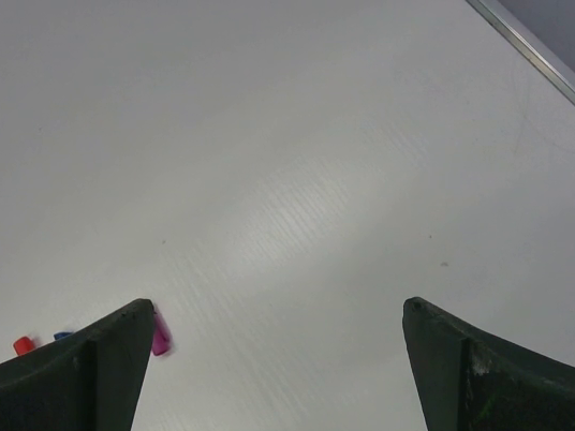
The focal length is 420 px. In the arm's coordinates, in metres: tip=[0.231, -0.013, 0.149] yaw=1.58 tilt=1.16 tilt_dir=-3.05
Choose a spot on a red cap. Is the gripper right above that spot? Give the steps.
Red cap: at (21, 342)
Spot straight below the gripper: (320, 338)
Gap right in the picture ≈ -0.224 m
Gap up in the picture ≈ 0.000 m
Picture right, in the arm's axes = (cos(yaw), sin(yaw)) = (cos(1.58), sin(1.58)) = (-0.009, 1.000)
Picture up, in the arm's axes = (-sin(yaw), cos(yaw)) = (-1.000, -0.009)
Move = gap right × picture right + gap up × picture up = -0.224 × (-0.009, 1.000) + 0.000 × (-1.000, -0.009) = (0.002, -0.224) m
Target = tip + move = (0.231, -0.013) + (0.002, -0.224) = (0.233, -0.237) m
Length of the move = √(0.002² + (-0.224)²) = 0.224 m
Lined up (within 0.02 m)? 0.224 ≥ 0.02, so no
